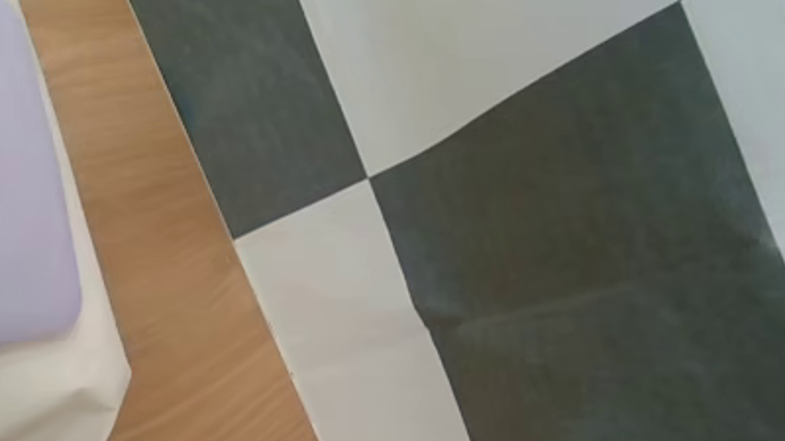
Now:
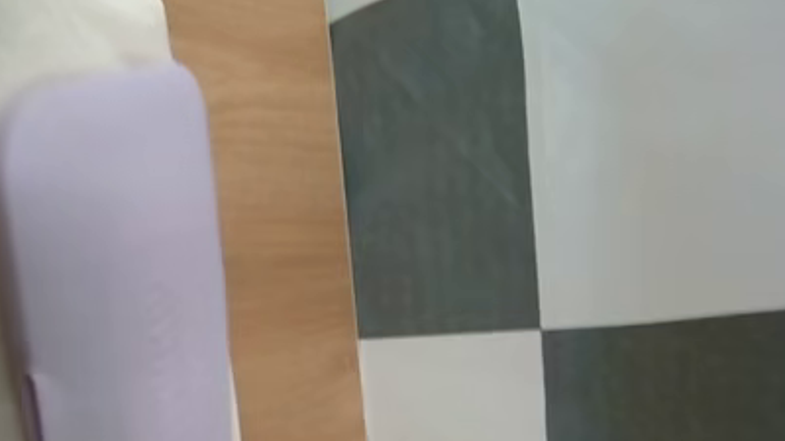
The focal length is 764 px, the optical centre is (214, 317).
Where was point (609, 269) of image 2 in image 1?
[399, 109]
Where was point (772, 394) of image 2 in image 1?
[532, 163]
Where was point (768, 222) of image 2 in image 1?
[489, 29]
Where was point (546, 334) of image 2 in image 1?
[373, 180]
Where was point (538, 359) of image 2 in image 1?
[374, 203]
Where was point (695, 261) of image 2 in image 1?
[454, 79]
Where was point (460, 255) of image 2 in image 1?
[288, 140]
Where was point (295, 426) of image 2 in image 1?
[197, 326]
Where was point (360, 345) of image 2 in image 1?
[235, 245]
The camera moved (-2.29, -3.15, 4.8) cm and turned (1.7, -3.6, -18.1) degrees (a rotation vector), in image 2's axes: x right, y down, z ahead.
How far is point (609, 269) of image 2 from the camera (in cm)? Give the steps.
In image 1: (399, 109)
Lens distortion: small
Corrected for the turn = (399, 109) rotated by (-1.7, 3.6, 18.1) degrees = (502, 205)
Shift in x = 502 − 609 = -107 px
Pixels from centre = 502 − 214 = 288 px
Depth = (focal length × move right − pixels from centre × move ahead) / shift = (764 × (-2.29) − 288 × 4.8) / (-107) = (-1749.56 − 1382.4) / (-107) = -3131.96 / (-107) = 29.3 cm
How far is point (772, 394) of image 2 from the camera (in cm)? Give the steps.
In image 1: (532, 163)
Lens distortion: too large to triangulate
Depth ≈ 23.4 cm
